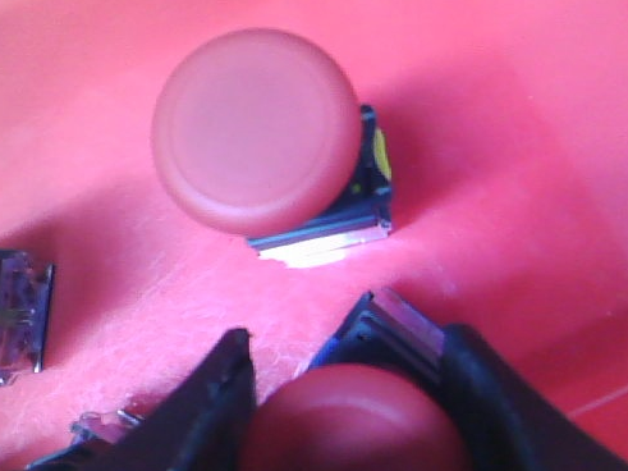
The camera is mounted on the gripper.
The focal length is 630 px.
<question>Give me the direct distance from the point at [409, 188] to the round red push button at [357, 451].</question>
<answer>10.6 cm</answer>
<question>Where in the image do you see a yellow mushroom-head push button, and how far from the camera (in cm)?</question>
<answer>not in view</answer>
